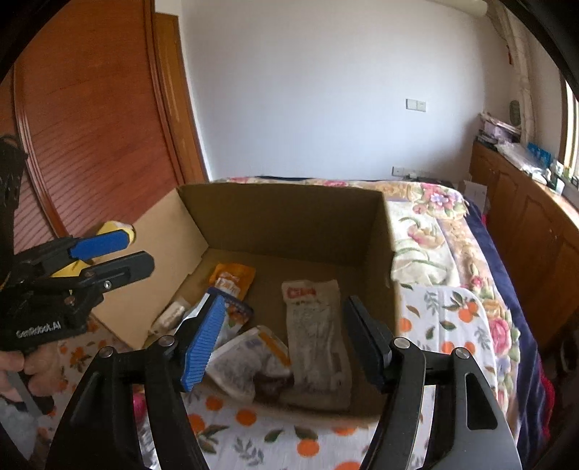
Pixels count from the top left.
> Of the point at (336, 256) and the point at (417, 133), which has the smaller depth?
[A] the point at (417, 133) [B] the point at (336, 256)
B
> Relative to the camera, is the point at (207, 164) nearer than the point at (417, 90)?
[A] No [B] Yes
A
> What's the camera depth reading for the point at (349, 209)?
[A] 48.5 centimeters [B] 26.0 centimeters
B
